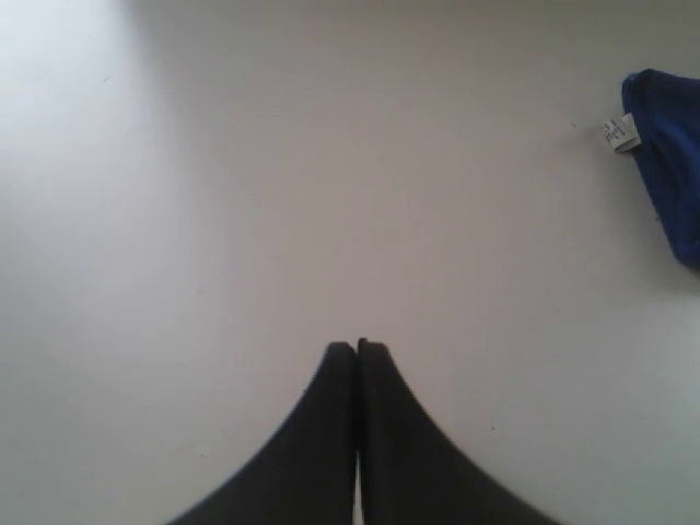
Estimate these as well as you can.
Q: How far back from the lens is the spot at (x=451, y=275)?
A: Approximately 11.4 inches.
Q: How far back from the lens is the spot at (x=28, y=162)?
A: Approximately 14.2 inches.
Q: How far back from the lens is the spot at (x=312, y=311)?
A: Approximately 10.8 inches.
